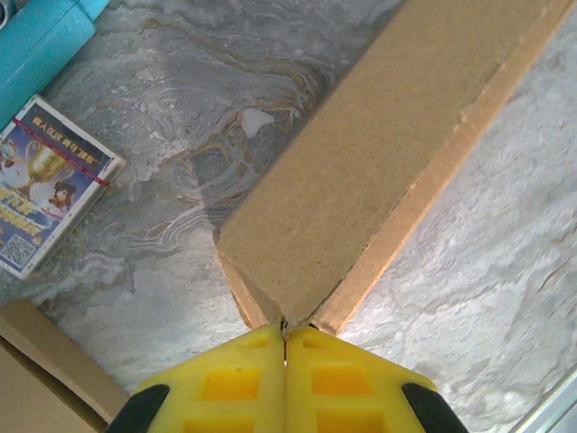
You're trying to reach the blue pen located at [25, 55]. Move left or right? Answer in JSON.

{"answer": "left"}

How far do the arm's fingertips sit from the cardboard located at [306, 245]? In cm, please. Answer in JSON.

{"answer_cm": 2.6}

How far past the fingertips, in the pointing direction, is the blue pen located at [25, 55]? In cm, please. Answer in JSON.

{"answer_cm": 14.6}

